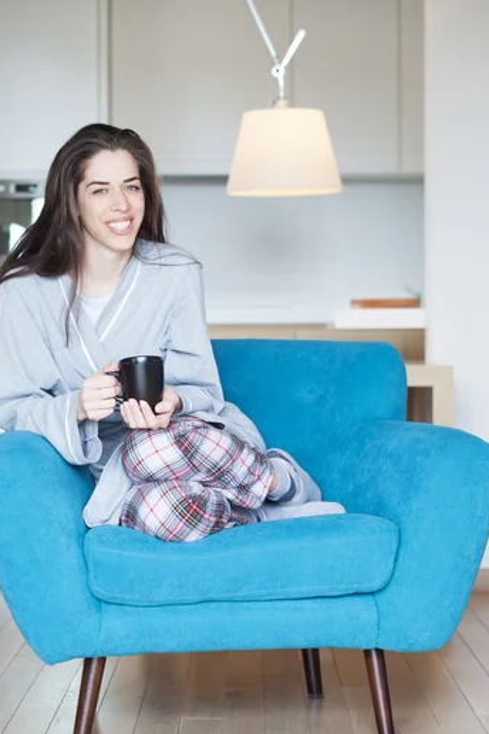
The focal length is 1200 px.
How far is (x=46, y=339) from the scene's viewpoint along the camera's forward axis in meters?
2.67

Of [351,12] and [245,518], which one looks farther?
[351,12]

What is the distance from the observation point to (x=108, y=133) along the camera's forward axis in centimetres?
271

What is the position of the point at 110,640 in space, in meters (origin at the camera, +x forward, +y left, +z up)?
(2.31, 0.26, -0.53)

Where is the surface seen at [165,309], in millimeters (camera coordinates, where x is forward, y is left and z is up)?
(2750, 181, 132)

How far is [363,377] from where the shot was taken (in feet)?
9.72

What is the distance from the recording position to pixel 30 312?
2.66 metres

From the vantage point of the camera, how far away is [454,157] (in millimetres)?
3849

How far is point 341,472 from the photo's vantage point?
111 inches

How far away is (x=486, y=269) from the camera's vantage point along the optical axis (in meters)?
3.86

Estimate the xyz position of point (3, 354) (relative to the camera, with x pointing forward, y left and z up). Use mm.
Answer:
(2619, 528, 26)

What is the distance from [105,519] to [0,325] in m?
0.55

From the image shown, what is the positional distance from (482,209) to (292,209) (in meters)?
2.05

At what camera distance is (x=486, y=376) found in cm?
388

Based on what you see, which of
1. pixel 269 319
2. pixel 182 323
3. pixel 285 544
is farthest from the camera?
pixel 269 319

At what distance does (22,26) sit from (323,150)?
196 centimetres

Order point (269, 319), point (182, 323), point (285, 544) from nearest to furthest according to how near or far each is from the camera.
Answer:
point (285, 544) → point (182, 323) → point (269, 319)

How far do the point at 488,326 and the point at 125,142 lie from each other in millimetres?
1606

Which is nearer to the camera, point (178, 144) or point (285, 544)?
point (285, 544)

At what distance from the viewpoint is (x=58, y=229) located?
2727 mm

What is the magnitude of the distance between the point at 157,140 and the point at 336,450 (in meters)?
2.90

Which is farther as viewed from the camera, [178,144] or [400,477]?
[178,144]

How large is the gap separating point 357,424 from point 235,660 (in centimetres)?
72
